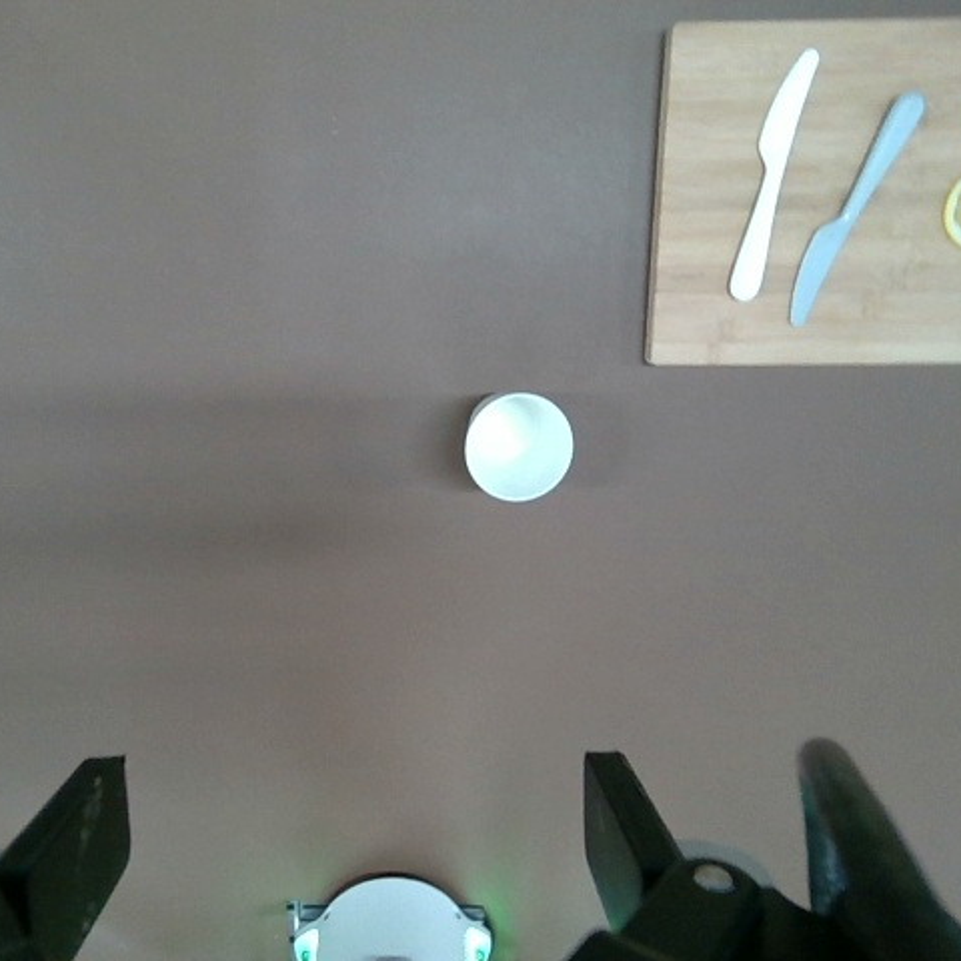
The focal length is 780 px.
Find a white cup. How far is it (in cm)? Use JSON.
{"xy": [519, 441], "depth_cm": 57.8}
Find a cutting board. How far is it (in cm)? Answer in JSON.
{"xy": [907, 299], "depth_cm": 58.5}
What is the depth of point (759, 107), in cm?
55.0
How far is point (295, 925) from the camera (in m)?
0.728
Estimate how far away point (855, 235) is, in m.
0.572
